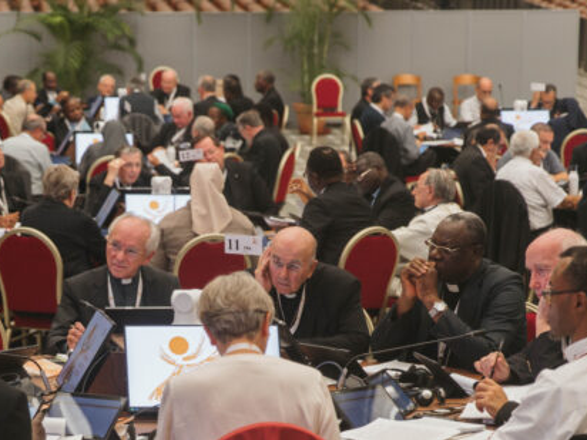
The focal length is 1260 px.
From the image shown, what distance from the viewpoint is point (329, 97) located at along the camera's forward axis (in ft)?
54.0

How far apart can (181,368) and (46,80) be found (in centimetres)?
1130

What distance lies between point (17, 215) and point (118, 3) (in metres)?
11.0

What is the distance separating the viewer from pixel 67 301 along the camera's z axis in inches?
183

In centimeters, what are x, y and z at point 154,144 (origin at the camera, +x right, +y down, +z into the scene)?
(-115, -63, 1045)

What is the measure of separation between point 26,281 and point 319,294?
188cm

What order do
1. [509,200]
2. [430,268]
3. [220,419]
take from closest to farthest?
[220,419] → [430,268] → [509,200]

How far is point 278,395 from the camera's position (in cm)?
276

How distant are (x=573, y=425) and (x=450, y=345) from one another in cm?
141

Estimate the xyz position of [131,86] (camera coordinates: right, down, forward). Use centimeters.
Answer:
(-172, -143, 1341)

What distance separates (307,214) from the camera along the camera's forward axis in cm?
679

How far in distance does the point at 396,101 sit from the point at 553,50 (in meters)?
7.32

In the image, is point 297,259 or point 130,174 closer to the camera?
point 297,259

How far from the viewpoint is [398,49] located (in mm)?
18247

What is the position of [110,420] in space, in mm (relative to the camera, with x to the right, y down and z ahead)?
(-494, 544, 3389)

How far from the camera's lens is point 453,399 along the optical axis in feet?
12.8

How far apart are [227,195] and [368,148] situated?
297 cm

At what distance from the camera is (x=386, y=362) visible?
14.5ft

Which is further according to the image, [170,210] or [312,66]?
[312,66]

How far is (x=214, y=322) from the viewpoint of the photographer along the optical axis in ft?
9.48

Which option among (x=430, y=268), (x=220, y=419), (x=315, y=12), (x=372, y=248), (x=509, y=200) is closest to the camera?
(x=220, y=419)

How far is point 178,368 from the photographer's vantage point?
363 cm

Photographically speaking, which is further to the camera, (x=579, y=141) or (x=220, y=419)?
(x=579, y=141)
